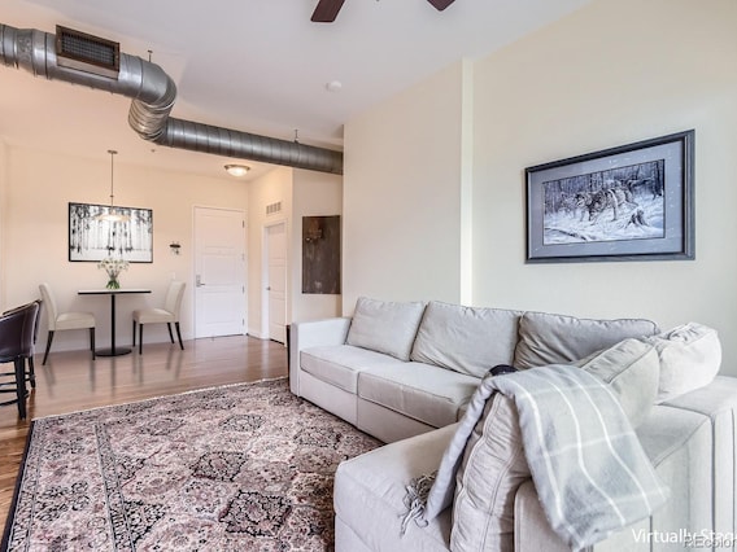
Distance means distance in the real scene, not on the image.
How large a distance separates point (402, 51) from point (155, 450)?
3382 mm

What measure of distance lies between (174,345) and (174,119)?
352 cm

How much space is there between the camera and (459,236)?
3.23 m

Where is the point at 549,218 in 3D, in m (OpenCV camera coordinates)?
(1.27, -0.41, 2.79)

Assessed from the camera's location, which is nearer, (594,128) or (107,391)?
(594,128)

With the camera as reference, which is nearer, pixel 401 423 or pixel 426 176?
pixel 401 423

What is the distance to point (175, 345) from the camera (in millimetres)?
5900

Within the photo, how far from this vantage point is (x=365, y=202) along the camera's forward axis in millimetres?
4213

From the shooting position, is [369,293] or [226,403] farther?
[369,293]

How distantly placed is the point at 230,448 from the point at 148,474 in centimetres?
48

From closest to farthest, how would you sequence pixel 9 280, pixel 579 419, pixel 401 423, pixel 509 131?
pixel 579 419 → pixel 401 423 → pixel 509 131 → pixel 9 280

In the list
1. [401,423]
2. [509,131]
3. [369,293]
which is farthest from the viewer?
[369,293]

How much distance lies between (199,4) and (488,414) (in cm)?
289

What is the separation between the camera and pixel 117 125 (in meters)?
4.30

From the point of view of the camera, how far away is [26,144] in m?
4.95

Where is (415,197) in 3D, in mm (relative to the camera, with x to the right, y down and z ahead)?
(431, -728, 3613)

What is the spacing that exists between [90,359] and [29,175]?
9.02ft

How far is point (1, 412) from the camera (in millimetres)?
3016

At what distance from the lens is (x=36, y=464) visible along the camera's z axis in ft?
7.25

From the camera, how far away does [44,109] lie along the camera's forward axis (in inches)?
151

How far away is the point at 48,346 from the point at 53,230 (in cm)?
178

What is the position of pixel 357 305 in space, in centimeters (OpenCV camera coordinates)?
(-11, 28, 372)

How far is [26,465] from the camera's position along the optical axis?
220cm
